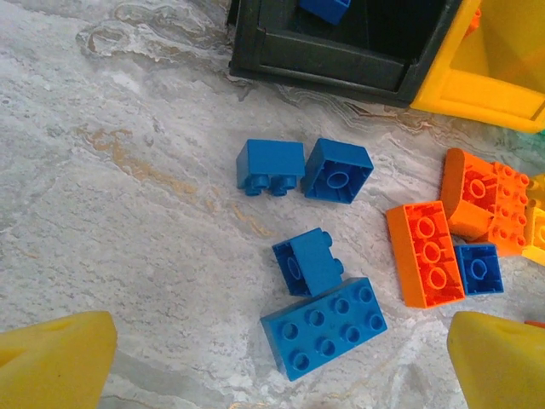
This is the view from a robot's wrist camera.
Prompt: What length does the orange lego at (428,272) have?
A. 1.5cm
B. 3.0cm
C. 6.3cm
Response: C

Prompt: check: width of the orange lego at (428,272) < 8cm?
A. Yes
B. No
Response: A

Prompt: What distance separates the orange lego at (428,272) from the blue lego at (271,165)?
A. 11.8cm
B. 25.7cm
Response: A

